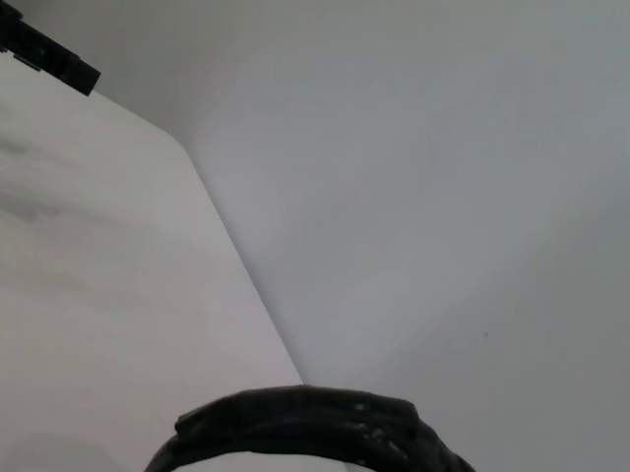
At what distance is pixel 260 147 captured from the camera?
2.231 ft

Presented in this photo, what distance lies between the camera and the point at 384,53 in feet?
1.954

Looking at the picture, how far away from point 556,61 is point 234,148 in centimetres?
37.3

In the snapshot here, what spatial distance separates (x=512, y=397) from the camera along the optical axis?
43.1 centimetres

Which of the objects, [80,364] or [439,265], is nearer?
[80,364]

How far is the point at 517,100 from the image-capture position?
490mm

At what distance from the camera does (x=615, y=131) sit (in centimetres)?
43.3

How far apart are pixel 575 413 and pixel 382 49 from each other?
379mm

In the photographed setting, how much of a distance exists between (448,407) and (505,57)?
0.292 meters

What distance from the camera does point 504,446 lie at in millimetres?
425

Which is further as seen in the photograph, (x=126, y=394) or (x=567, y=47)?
(x=567, y=47)

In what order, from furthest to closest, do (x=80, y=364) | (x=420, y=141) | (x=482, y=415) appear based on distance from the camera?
1. (x=420, y=141)
2. (x=482, y=415)
3. (x=80, y=364)

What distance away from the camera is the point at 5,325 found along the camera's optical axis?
0.336 metres

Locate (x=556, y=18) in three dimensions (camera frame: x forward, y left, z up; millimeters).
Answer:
(483, -188, 176)

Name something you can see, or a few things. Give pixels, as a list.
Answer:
- handle (315, 428)

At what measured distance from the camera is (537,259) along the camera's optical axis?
17.56 inches

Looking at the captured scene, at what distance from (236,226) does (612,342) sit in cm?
40.3

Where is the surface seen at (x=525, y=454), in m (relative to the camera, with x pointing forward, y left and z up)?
(0.415, -0.140, -0.150)
